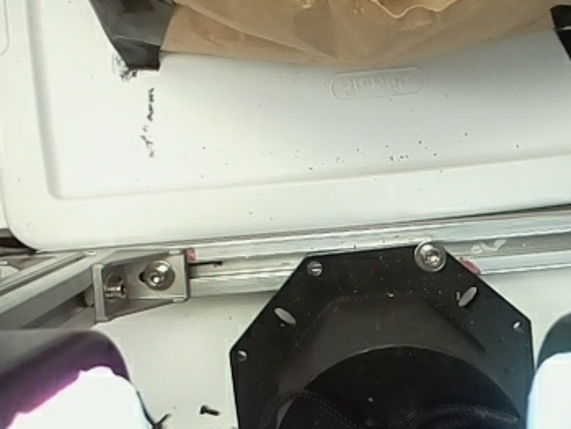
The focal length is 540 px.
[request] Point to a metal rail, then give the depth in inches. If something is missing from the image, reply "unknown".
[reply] (475, 240), 11.1 inches
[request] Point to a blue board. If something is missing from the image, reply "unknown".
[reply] unknown
